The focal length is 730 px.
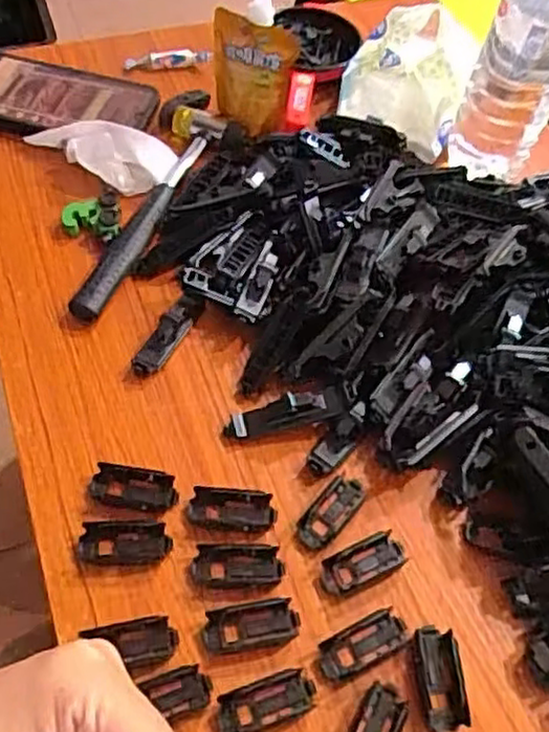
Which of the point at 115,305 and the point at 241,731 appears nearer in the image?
the point at 241,731

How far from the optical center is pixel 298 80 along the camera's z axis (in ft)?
2.005

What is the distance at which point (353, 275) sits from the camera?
18.91 inches

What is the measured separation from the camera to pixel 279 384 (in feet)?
1.527

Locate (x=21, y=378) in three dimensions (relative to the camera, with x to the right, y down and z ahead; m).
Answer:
(-0.165, 0.008, 0.468)

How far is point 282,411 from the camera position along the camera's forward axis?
0.454 meters

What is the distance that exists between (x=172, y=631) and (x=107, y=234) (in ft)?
0.917

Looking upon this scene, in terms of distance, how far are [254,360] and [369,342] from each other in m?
0.076

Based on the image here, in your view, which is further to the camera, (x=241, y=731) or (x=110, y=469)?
(x=110, y=469)

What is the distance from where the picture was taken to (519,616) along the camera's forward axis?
0.414 m

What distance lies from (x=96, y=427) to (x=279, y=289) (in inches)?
6.01

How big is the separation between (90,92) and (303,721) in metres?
0.503

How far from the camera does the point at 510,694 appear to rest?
0.392 meters

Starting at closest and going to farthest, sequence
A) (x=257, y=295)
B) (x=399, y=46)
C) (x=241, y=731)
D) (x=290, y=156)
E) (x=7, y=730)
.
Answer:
1. (x=7, y=730)
2. (x=241, y=731)
3. (x=257, y=295)
4. (x=290, y=156)
5. (x=399, y=46)

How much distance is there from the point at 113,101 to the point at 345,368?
324 millimetres

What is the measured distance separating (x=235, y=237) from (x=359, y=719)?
31.7 cm

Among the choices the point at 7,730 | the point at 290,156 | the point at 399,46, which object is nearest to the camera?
the point at 7,730

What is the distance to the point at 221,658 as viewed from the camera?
384 mm

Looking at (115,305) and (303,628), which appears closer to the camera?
(303,628)

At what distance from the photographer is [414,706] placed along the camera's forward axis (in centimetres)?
38.2

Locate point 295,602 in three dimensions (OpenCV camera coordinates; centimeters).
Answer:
(1.1, 12.7, 39.9)

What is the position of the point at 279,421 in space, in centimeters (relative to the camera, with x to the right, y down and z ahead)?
(0.3, 3.4, 45.6)

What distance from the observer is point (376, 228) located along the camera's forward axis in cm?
49.9
